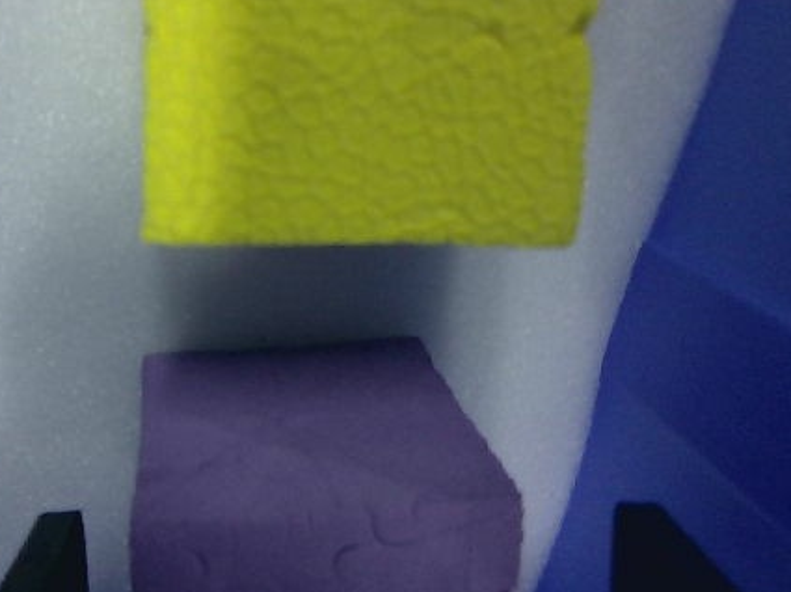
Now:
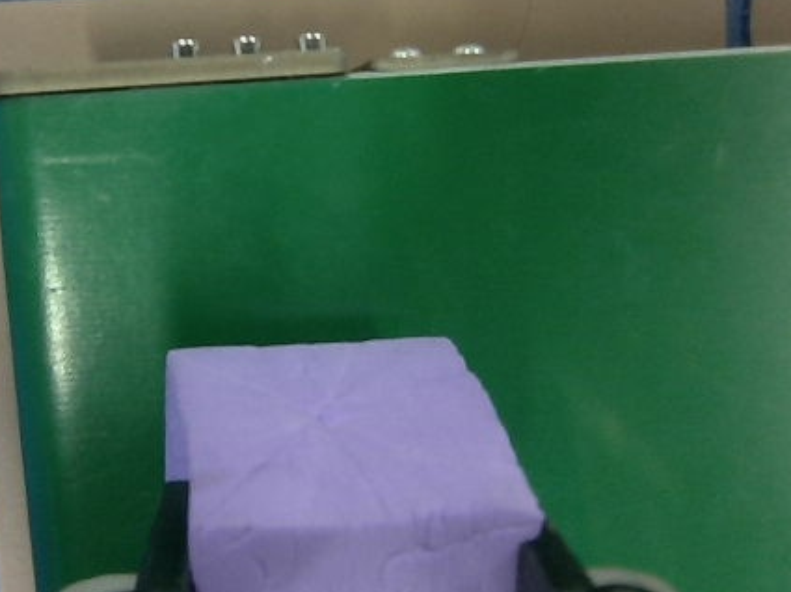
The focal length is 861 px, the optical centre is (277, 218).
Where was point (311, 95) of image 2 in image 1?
out of view
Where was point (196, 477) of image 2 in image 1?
moved
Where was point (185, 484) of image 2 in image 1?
on the gripper
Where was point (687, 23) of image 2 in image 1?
out of view
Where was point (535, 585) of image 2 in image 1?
on the gripper
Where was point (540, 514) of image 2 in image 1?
on the gripper
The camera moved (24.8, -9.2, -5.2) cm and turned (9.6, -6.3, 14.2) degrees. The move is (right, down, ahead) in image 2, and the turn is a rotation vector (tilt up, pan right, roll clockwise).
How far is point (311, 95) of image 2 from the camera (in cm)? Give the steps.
Same point in image 1: out of view, so can't triangulate
Depth by eye: about 19.0 cm
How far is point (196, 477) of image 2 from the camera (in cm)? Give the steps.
Same point in image 1: it moved, so can't triangulate
Depth by eye: about 14.3 cm
